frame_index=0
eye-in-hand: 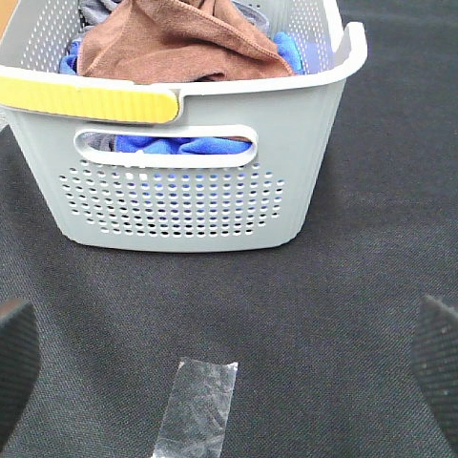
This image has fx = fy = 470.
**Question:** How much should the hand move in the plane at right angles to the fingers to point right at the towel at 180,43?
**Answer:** 39 mm left / 59 mm up

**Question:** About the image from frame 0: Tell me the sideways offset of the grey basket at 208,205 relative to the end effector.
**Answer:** 10 mm left

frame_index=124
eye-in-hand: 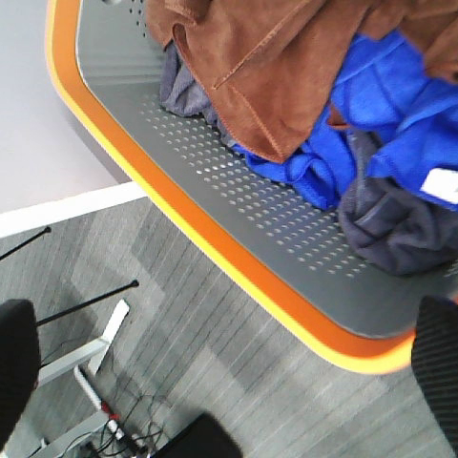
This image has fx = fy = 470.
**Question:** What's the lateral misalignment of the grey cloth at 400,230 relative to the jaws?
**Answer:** 130 mm right

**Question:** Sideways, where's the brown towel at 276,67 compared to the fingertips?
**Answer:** 42 mm right

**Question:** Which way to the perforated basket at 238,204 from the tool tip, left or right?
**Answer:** right

